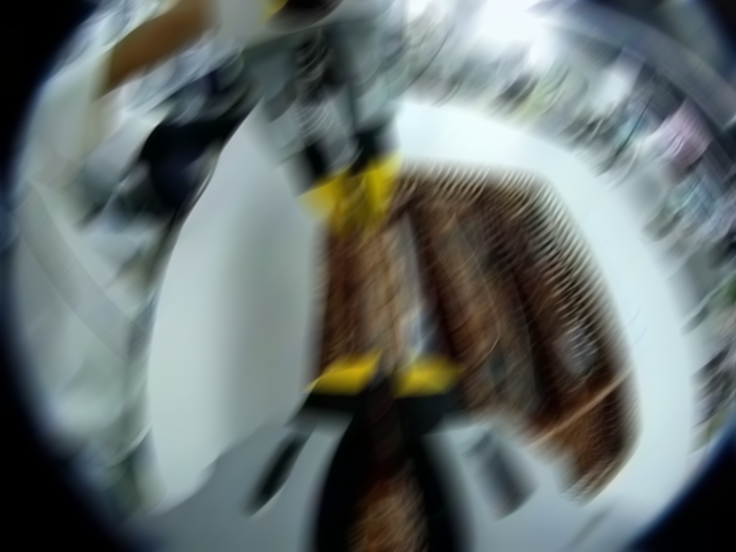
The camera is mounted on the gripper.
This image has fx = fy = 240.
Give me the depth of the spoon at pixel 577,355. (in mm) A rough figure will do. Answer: 150
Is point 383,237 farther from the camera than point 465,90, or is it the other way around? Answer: point 465,90
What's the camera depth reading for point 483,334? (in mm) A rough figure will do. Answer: 183
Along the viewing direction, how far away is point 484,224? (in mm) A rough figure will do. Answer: 247
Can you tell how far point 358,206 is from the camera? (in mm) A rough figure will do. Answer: 149
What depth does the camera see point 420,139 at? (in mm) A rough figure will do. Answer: 378
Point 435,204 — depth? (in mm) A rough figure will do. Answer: 263
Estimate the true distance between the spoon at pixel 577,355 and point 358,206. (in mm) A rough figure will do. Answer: 221
